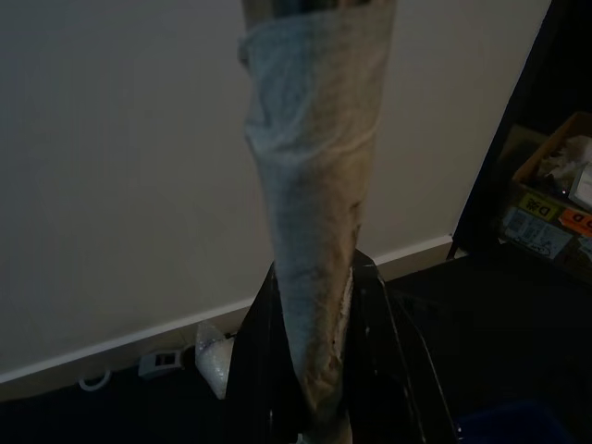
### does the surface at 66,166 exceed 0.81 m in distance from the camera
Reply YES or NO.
NO

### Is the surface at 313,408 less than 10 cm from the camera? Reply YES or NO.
YES

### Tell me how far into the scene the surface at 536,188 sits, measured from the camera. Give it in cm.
93.4 cm

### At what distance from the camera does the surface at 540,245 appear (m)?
0.909 m

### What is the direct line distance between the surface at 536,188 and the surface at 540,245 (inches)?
5.6 in

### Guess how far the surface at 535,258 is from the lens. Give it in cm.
93.8 cm

